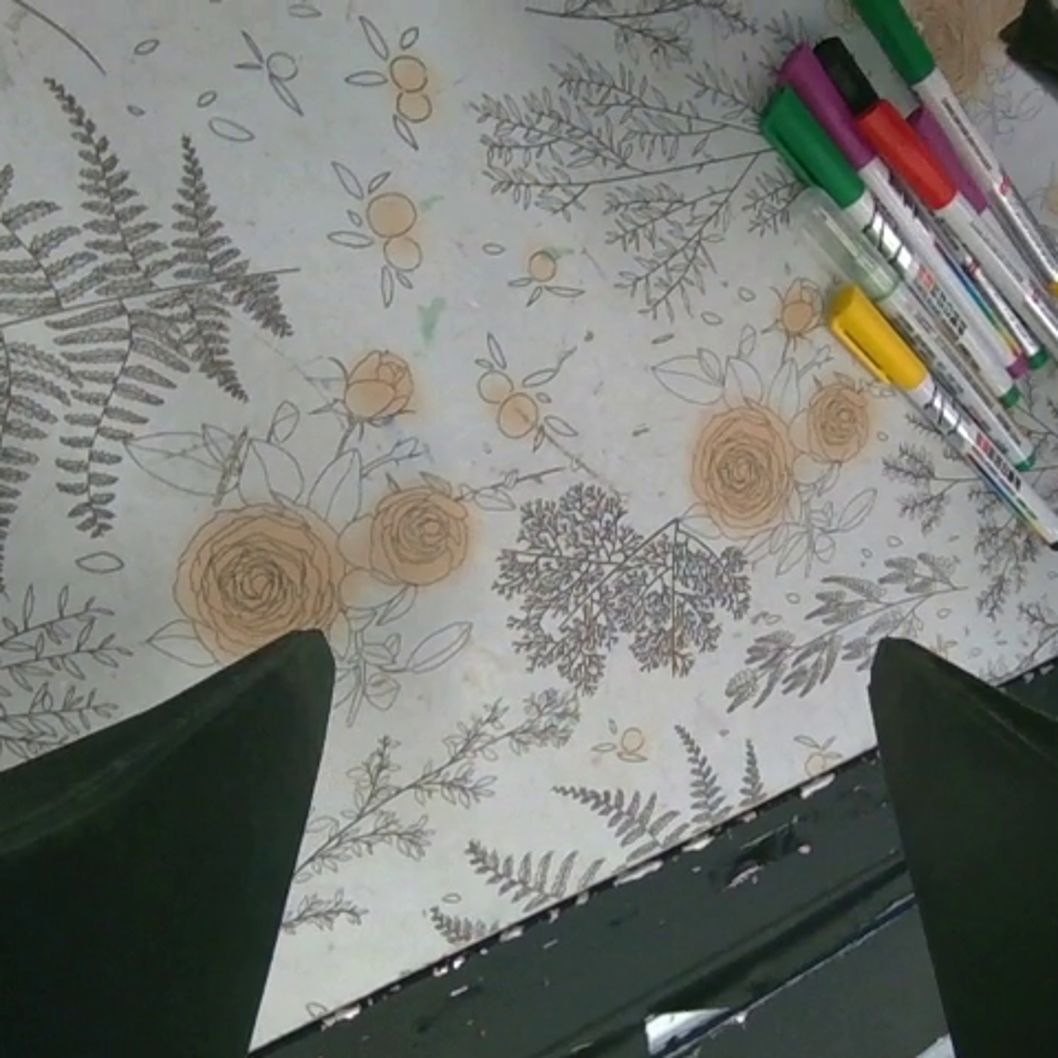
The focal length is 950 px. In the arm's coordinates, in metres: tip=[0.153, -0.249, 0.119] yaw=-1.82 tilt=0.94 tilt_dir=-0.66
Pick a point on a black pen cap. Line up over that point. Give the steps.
Black pen cap: at (858, 93)
Spot straight below the gripper: (401, 594)
Gap right in the image ≈ 0.143 m
Gap up in the image ≈ 0.154 m
Image right, in the arm's axes = (cos(yaw), sin(yaw)) = (cos(-1.82), sin(-1.82)) = (-0.247, -0.969)
Image up, in the arm's axes = (-sin(yaw), cos(yaw)) = (0.969, -0.247)
Move = gap right × image right + gap up × image up = 0.143 × (-0.247, -0.969) + 0.154 × (0.969, -0.247) = (0.114, -0.177) m
Target = tip + move = (0.153, -0.249) + (0.114, -0.177) = (0.267, -0.426) m
Length of the move = √(0.114² + (-0.177)²) = 0.211 m
Already lined up (within 0.02 m)? 0.211 ≥ 0.02, so no
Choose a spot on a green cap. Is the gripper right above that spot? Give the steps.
Green cap: at (792, 131)
Spot straight below the gripper: (401, 594)
Gap right in the image ≈ 0.119 m
Gap up in the image ≈ 0.139 m
Image right, in the arm's axes = (cos(yaw), sin(yaw)) = (cos(-1.82), sin(-1.82)) = (-0.247, -0.969)
Image up, in the arm's axes = (-sin(yaw), cos(yaw)) = (0.969, -0.247)
Move = gap right × image right + gap up × image up = 0.119 × (-0.247, -0.969) + 0.139 × (0.969, -0.247) = (0.105, -0.150) m
Target = tip + move = (0.153, -0.249) + (0.105, -0.150) = (0.258, -0.399) m
Length of the move = √(0.105² + (-0.150)²) = 0.183 m
Lined up (within 0.02 m)? 0.183 ≥ 0.02, so no
